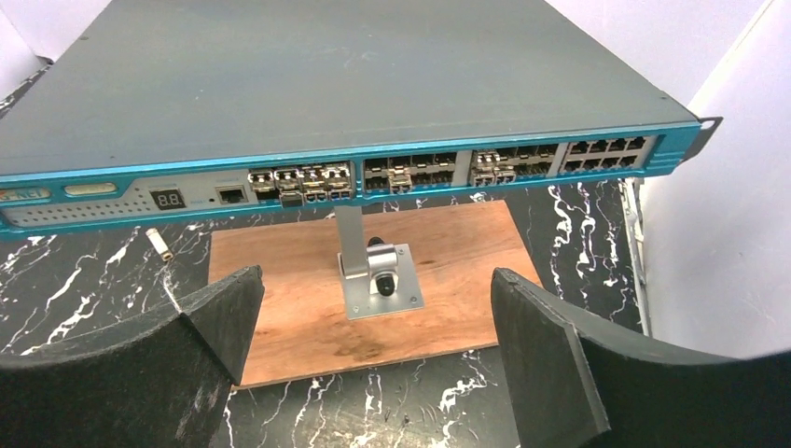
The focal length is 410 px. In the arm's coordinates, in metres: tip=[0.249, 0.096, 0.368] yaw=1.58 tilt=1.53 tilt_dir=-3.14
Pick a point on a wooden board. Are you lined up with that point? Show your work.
Wooden board: at (312, 343)
Where the gripper would land if it went straight down: (374, 300)
Gap right in the image ≈ -0.074 m
Gap up in the image ≈ 0.113 m (measured parallel to the ground, though from here the point appears below the landing spot)
Image right, in the arm's axes = (cos(yaw), sin(yaw)) = (cos(1.58), sin(1.58)) = (-0.009, 1.000)
Image up, in the arm's axes = (-sin(yaw), cos(yaw)) = (-1.000, -0.009)
Move = gap right · image right + gap up · image up = -0.074 · (-0.009, 1.000) + 0.113 · (-1.000, -0.009) = (-0.112, -0.075) m
Goal = tip + move = (0.249, 0.096) + (-0.112, -0.075) = (0.137, 0.021) m
Distance to move = √((-0.112)² + (-0.075)²) = 0.135 m
Lined up (within 0.02 m)? 0.135 ≥ 0.02, so no
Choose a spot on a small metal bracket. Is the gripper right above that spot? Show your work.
Small metal bracket: at (710, 123)
Where the gripper would land if it went straight down: (374, 300)
Gap right in the image ≈ 0.226 m
Gap up in the image ≈ 0.143 m
Image right, in the arm's axes = (cos(yaw), sin(yaw)) = (cos(1.58), sin(1.58)) = (-0.009, 1.000)
Image up, in the arm's axes = (-sin(yaw), cos(yaw)) = (-1.000, -0.009)
Move = gap right · image right + gap up · image up = 0.226 · (-0.009, 1.000) + 0.143 · (-1.000, -0.009) = (-0.145, 0.225) m
Goal = tip + move = (0.249, 0.096) + (-0.145, 0.225) = (0.104, 0.321) m
Distance to move = √((-0.145)² + 0.225²) = 0.268 m
Lined up (within 0.02 m)? 0.268 ≥ 0.02, so no
